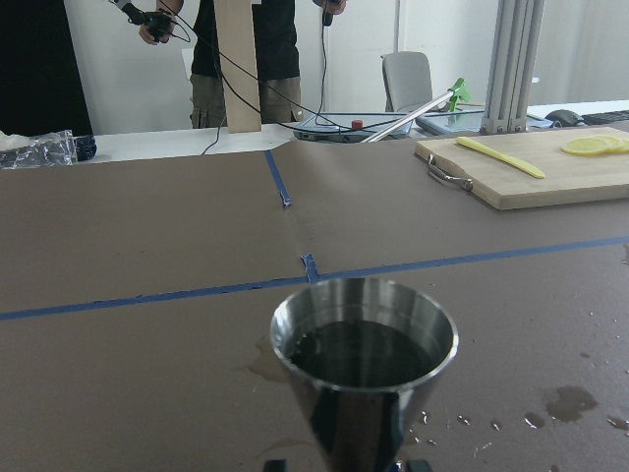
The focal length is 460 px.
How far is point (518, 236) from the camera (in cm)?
42.3
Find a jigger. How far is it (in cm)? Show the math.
Pixel: (364, 346)
Endpoints: (298, 401), (455, 329)
Span in the image = sqrt((455 - 298)**2 + (401 - 329)**2) = 173 px
Physical span ~ 5.2 cm
Depth = focal length * physical span / span in the image = 460 * 5.2 / 173 = 13.8 cm
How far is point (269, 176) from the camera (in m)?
0.61
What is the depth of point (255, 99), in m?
1.25
